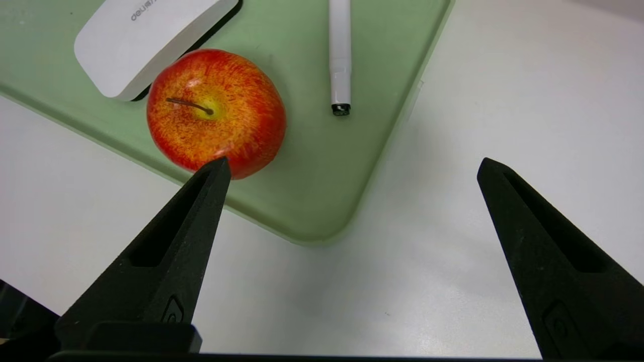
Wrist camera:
Depth of the point at (49,94) from the viewer? (Unit: centimeters) Return JSON.
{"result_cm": 27.5}
Distance of the point at (533,177) from the lens? (Unit: centimeters) Return JSON.
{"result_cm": 21.5}
Which lies at the greater depth: the point at (276,126) or the point at (571,326)? Return JSON.
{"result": "point at (276,126)"}
What is the Euclidean distance between the point at (276,126) and the point at (140,280)? (Unit: centimeters) Return JSON.
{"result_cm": 13.8}
Which one's further back, the point at (114,143) or the point at (140,280)? Return JSON.
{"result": "point at (114,143)"}
i need the depth for the point at (516,100)
(Unit: centimeters) Return JSON.
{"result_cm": 21.9}
